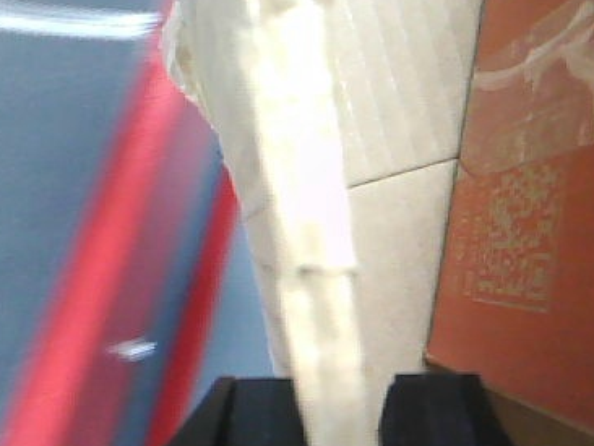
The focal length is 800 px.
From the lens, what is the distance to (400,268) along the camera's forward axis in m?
0.274

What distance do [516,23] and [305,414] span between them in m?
0.197

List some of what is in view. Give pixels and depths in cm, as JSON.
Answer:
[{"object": "printed code", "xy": [512, 240], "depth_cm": 23.2}]

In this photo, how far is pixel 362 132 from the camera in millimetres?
271

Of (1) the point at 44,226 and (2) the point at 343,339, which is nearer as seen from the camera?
(2) the point at 343,339

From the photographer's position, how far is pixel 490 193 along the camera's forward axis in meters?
0.250

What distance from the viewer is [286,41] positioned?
0.084m

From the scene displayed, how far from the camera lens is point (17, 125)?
0.606m

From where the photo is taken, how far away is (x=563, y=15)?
0.226m

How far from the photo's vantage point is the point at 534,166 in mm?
226

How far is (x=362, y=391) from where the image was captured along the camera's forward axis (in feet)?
0.304

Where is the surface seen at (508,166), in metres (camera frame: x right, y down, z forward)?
(0.065, -0.017, 0.242)

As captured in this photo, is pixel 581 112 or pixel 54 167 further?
pixel 54 167

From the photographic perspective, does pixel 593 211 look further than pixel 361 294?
No

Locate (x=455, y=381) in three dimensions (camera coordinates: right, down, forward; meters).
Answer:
(0.020, 0.020, 0.101)

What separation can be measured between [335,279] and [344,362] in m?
0.010

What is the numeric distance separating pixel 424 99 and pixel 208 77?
6.09 inches

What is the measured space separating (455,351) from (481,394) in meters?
0.159
